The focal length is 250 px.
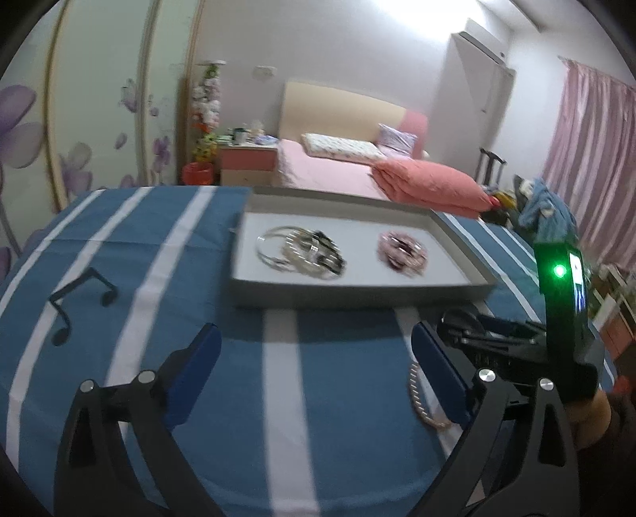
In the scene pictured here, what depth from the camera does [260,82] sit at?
5.528 ft

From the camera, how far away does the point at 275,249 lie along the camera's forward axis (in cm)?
28.8

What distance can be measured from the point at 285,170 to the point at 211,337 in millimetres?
1529

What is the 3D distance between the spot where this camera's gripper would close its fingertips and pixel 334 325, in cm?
9.3

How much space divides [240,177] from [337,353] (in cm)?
195.2

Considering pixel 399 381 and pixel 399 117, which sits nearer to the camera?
pixel 399 381

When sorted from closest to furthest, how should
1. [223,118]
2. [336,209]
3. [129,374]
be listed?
[129,374], [336,209], [223,118]

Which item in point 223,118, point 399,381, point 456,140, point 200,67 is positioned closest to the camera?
point 399,381

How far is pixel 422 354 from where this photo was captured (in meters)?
0.10

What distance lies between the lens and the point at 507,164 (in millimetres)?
2137

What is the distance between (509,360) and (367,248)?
0.771 feet

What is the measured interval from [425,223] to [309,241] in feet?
0.81

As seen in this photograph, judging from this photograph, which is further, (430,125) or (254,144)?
(430,125)

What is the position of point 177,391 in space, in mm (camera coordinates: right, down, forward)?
(-47, 44, 63)

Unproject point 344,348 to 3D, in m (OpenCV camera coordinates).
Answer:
(0.024, 0.076, 0.200)

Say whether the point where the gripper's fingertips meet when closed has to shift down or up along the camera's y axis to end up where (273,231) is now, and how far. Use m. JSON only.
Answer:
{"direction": "up", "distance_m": 0.072}

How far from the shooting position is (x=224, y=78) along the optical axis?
5.175ft

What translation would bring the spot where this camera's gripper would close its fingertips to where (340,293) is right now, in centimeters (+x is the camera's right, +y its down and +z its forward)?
(2.1, -0.5, 8.5)

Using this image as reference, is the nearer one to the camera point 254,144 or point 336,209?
point 336,209

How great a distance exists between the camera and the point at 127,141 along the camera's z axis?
915 millimetres

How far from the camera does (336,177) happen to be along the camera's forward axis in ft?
4.80

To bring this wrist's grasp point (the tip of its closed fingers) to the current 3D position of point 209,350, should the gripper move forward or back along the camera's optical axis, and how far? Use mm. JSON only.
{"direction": "back", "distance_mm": 38}

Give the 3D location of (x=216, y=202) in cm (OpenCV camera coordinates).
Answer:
(-16.1, -9.1, 36.0)

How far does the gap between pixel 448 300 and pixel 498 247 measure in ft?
1.11

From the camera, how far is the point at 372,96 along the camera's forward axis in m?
1.93

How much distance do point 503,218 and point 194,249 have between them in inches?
107.30

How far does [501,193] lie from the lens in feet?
6.20
